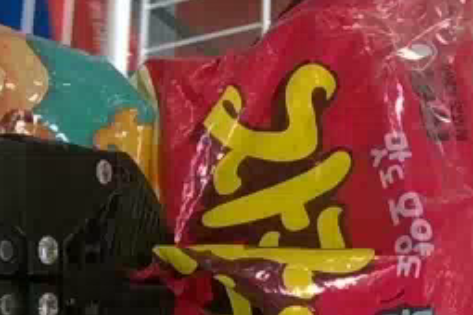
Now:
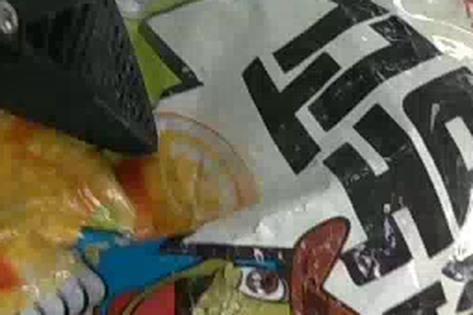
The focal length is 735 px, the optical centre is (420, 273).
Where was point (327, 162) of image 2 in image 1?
out of view
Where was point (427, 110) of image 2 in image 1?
out of view
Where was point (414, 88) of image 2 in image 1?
out of view
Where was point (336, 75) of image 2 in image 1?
out of view
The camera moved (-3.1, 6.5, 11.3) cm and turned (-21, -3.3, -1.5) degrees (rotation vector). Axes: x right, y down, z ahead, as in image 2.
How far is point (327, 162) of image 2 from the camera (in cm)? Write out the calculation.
Same point in image 1: out of view, so can't triangulate
Estimated depth ≈ 18.2 cm
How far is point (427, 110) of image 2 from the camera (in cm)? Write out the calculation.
Same point in image 1: out of view, so can't triangulate
Estimated depth ≈ 19.1 cm
